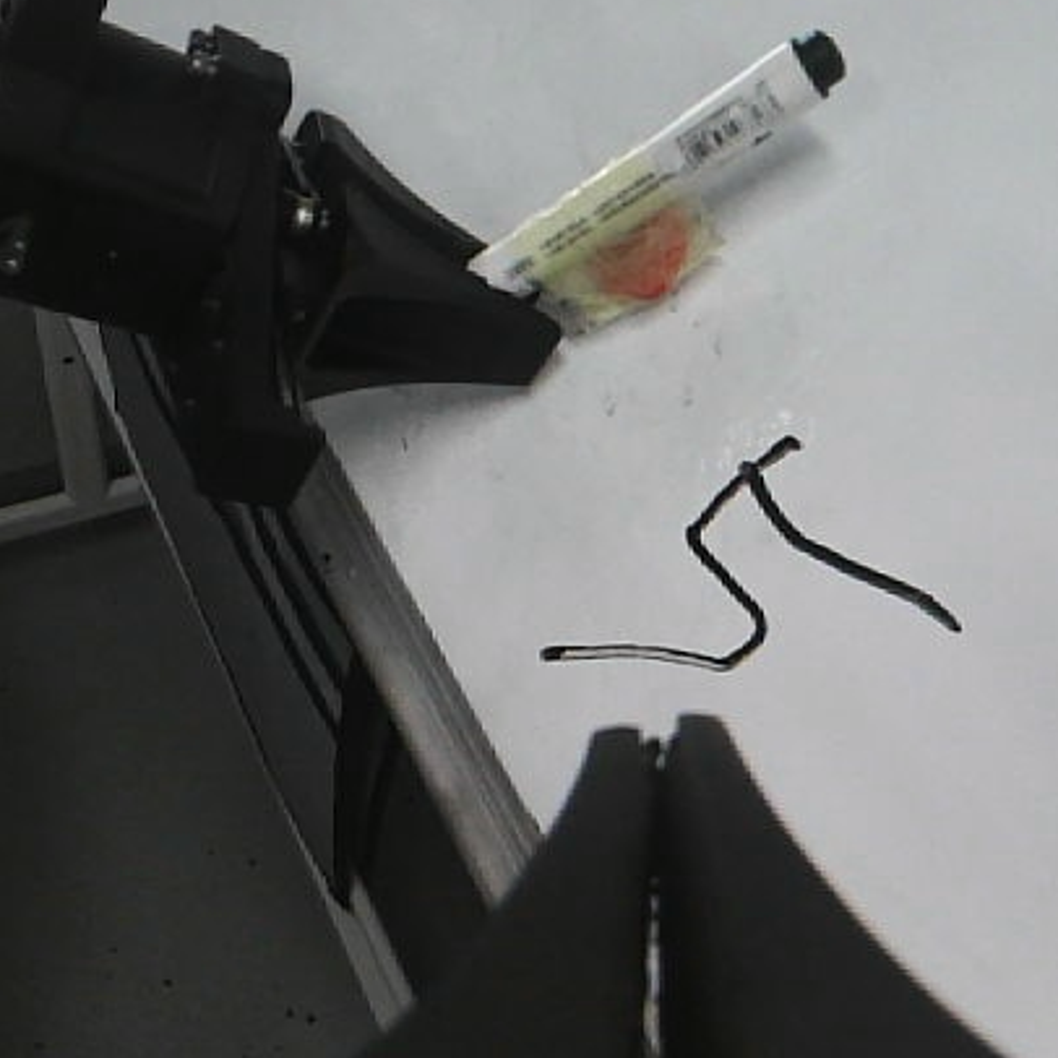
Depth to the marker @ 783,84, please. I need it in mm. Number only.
312
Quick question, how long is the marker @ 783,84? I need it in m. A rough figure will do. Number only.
0.11
